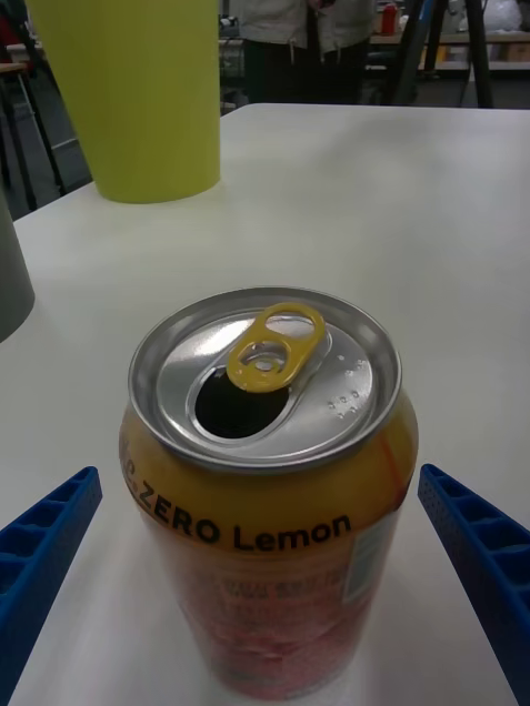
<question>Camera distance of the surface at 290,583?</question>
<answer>84 mm.</answer>
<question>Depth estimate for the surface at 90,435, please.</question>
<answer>239 mm.</answer>
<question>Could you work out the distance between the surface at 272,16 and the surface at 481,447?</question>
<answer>1662 mm.</answer>
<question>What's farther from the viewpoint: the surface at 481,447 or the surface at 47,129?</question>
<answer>The surface at 47,129.</answer>
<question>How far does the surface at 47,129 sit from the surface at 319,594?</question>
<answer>3747 mm.</answer>
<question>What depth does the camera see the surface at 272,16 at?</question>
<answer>1418 mm.</answer>
